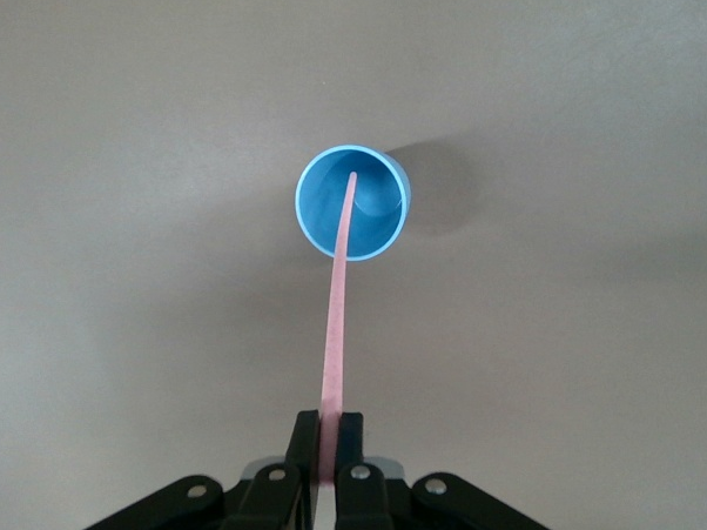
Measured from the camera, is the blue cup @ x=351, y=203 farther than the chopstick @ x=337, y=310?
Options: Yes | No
Yes
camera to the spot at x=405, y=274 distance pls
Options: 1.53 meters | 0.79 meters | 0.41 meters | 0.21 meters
0.41 meters
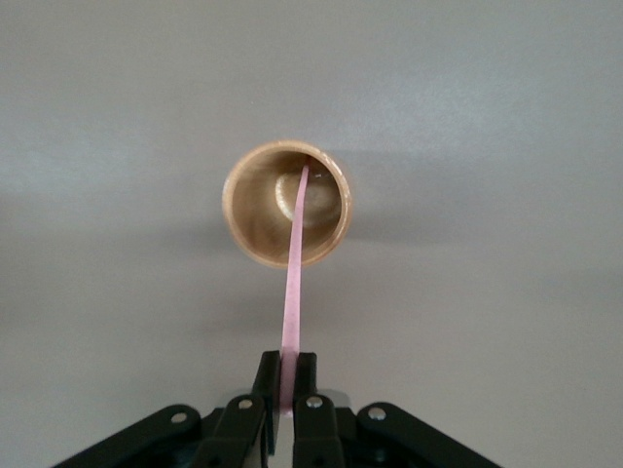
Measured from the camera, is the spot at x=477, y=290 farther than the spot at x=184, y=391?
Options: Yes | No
No
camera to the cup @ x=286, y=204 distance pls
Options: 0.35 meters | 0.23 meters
0.35 meters
